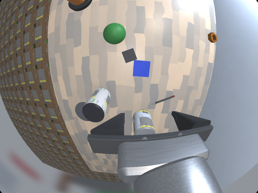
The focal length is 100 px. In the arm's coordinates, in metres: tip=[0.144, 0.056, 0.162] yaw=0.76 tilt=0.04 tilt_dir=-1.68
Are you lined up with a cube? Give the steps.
Cube: at (129, 55)
Where the gripper would land: (136, 75)
Gap right in the image ≈ -0.025 m
Gap up in the image ≈ 0.068 m
Image right, in the arm's axes = (cos(yaw), sin(yaw)) = (cos(0.76), sin(0.76)) = (0.725, 0.689)
Image up, in the arm's axes = (-sin(yaw), cos(yaw)) = (-0.689, 0.725)
Move = gap right × image right + gap up × image up = -0.025 × (0.725, 0.689) + 0.068 × (-0.689, 0.725) = (-0.065, 0.032) m
Target = tip + move = (0.144, 0.056) + (-0.065, 0.032) = (0.079, 0.088) m
Distance to move = √((-0.065)² + 0.032²) = 0.072 m
Lined up (within 0.02 m)? 0.072 ≥ 0.02, so no
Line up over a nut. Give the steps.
Nut: at (214, 37)
Where the gripper would land: (136, 75)
Gap right in the image ≈ 0.322 m
Gap up in the image ≈ 0.191 m
Image right, in the arm's axes = (cos(yaw), sin(yaw)) = (cos(0.76), sin(0.76)) = (0.725, 0.689)
Image up, in the arm's axes = (-sin(yaw), cos(yaw)) = (-0.689, 0.725)
Move = gap right × image right + gap up × image up = 0.322 × (0.725, 0.689) + 0.191 × (-0.689, 0.725) = (0.102, 0.360) m
Target = tip + move = (0.144, 0.056) + (0.102, 0.360) = (0.246, 0.416) m
Distance to move = √(0.102² + 0.360²) = 0.374 m
Lined up before moving (within 0.02 m)? 0.374 ≥ 0.02, so no
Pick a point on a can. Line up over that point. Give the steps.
Can: at (96, 105)
Where the gripper would land: (136, 75)
Gap right in the image ≈ -0.110 m
Gap up in the image ≈ -0.052 m
Image right, in the arm's axes = (cos(yaw), sin(yaw)) = (cos(0.76), sin(0.76)) = (0.725, 0.689)
Image up, in the arm's axes = (-sin(yaw), cos(yaw)) = (-0.689, 0.725)
Move = gap right × image right + gap up × image up = -0.110 × (0.725, 0.689) + (-0.052) × (-0.689, 0.725) = (-0.044, -0.113) m
Target = tip + move = (0.144, 0.056) + (-0.044, -0.113) = (0.100, -0.057) m
Distance to move = √((-0.044)² + (-0.113)²) = 0.121 m
Lined up before moving (within 0.02 m)? 0.121 ≥ 0.02, so no
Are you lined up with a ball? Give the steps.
Ball: at (114, 33)
Where the gripper would land: (136, 75)
Gap right in the image ≈ -0.064 m
Gap up in the image ≈ 0.130 m
Image right, in the arm's axes = (cos(yaw), sin(yaw)) = (cos(0.76), sin(0.76)) = (0.725, 0.689)
Image up, in the arm's axes = (-sin(yaw), cos(yaw)) = (-0.689, 0.725)
Move = gap right × image right + gap up × image up = -0.064 × (0.725, 0.689) + 0.130 × (-0.689, 0.725) = (-0.136, 0.050) m
Target = tip + move = (0.144, 0.056) + (-0.136, 0.050) = (0.008, 0.106) m
Distance to move = √((-0.136)² + 0.050²) = 0.145 m
Lined up (within 0.02 m)? 0.145 ≥ 0.02, so no
